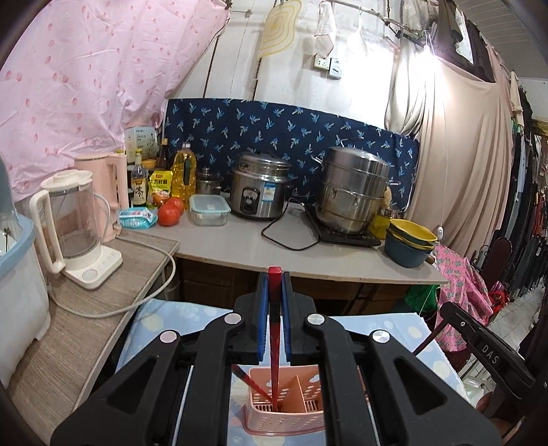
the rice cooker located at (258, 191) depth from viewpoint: 82 centimetres
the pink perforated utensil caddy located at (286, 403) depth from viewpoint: 22 centimetres
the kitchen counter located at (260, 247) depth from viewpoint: 69 centimetres
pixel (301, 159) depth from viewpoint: 107 centimetres
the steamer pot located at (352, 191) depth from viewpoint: 74 centimetres
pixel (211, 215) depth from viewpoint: 73 centimetres
